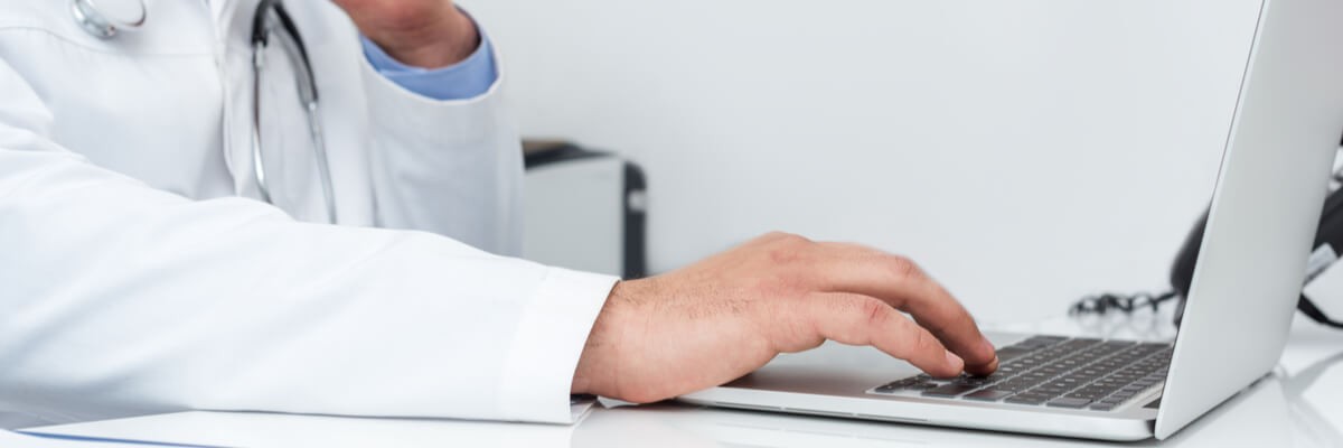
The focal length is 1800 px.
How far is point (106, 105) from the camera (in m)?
1.06
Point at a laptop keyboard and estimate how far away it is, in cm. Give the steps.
Location: (1054, 374)
Edges: (869, 390), (1167, 366)
Size in the image = √((1167 − 869)² + (390 − 366)²) = 299 px
True size ≈ 15.0 cm
Distance from the camera = focal length × true size ÷ size in the image = 1800 × 15.0 ÷ 299 = 90.3 cm
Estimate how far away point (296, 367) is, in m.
0.83
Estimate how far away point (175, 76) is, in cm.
112.2
